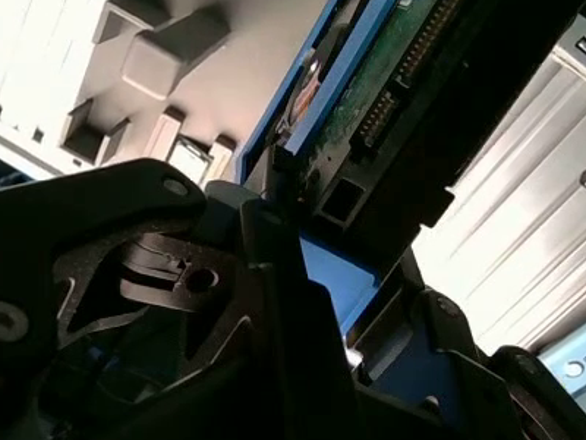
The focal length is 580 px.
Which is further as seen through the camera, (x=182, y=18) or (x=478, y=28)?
(x=182, y=18)

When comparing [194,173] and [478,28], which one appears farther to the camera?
[194,173]

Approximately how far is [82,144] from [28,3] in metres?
0.115

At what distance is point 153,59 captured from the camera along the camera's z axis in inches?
12.42

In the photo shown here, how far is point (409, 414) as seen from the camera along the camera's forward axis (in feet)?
0.294

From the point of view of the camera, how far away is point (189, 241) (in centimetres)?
10.8

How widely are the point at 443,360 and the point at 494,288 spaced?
1.466ft

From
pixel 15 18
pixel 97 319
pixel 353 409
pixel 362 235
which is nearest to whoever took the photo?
pixel 353 409

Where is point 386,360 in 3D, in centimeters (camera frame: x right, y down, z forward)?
(2.0, 3.1, 12.5)

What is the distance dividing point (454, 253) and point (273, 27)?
0.245 m

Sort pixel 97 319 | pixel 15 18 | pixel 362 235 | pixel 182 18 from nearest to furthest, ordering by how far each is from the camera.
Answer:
pixel 97 319 < pixel 362 235 < pixel 182 18 < pixel 15 18

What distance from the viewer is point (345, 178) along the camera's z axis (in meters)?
0.129

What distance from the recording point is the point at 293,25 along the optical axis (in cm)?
43.4

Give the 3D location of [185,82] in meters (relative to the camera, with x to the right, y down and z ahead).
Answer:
(-0.085, -0.108, 0.462)

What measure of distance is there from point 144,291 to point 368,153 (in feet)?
0.185

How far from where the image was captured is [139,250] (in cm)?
10.5

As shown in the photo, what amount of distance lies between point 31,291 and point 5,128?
0.492m

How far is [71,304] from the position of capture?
93 mm

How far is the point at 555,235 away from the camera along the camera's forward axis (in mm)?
494

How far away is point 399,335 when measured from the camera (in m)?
0.128

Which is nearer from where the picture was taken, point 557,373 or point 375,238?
point 375,238

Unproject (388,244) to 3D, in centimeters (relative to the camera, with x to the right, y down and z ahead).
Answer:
(2.2, 0.6, 13.2)

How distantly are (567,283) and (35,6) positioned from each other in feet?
1.643
